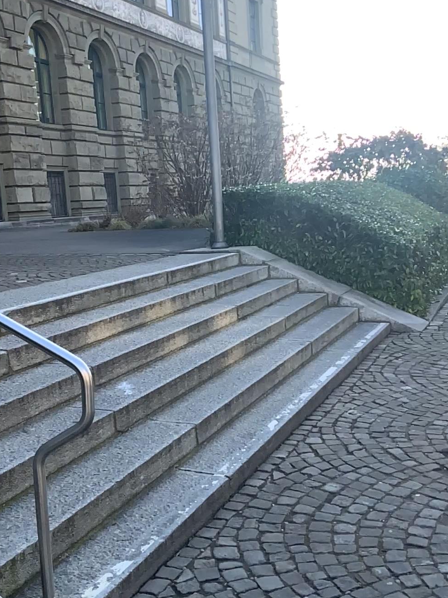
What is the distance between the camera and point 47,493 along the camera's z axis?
319cm

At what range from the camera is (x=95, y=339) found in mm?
4786

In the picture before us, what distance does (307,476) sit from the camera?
3856 mm

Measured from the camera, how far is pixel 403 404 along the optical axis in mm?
4952

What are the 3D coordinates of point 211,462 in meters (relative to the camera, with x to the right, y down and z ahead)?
(-0.06, 0.87, 3.85)

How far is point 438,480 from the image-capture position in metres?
3.74

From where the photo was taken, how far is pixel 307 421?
15.3 ft

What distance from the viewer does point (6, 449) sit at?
10.9ft

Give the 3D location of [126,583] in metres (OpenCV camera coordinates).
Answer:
(-0.37, 1.08, 2.80)

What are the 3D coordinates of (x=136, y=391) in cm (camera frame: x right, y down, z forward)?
(-51, 54, 429)

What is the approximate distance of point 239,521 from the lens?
3.36m

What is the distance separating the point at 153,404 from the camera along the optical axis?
4.32 metres
